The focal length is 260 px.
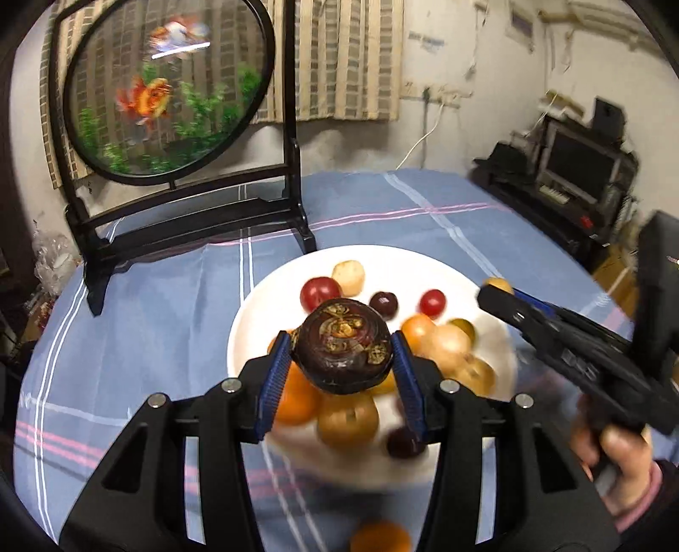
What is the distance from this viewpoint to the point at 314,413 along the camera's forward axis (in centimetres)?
15.8

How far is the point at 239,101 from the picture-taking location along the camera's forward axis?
0.259 metres

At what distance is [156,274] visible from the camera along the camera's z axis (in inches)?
11.87

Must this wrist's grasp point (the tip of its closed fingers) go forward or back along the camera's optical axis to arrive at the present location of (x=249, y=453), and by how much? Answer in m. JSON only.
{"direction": "forward", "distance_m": 0.023}

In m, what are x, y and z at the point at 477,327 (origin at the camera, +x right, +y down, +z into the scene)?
(0.141, 0.060, 0.237)

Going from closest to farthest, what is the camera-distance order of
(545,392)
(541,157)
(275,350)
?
1. (275,350)
2. (545,392)
3. (541,157)

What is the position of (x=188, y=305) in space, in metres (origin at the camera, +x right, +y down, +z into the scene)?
(-0.173, 0.042, 0.262)

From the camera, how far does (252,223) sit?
1.192 ft

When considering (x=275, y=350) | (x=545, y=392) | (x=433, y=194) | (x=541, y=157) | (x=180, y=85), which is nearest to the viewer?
(x=275, y=350)

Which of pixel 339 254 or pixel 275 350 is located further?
pixel 339 254

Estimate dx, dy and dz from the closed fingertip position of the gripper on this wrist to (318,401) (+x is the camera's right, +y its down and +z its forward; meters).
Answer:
(-0.014, 0.056, 0.032)

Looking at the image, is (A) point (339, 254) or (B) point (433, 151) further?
(B) point (433, 151)

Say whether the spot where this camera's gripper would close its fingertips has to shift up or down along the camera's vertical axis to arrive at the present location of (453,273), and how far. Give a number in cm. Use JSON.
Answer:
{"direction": "up", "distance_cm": 3.0}

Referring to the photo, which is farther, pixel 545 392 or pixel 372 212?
pixel 372 212

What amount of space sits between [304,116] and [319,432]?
0.902m

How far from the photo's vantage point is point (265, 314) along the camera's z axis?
240mm

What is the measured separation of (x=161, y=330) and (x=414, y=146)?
111.1cm

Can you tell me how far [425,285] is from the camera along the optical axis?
11.25 inches

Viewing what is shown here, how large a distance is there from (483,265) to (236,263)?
33.9 centimetres

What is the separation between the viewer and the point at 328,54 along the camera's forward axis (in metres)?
0.675

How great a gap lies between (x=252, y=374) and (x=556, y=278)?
1.411 feet

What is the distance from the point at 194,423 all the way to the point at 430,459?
0.157 metres

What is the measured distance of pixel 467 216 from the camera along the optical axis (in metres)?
0.420

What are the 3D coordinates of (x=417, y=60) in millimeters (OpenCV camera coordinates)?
(326, -875, 795)

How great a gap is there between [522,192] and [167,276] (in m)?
1.262

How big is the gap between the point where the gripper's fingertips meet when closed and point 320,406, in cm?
6.8

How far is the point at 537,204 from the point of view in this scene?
851 millimetres
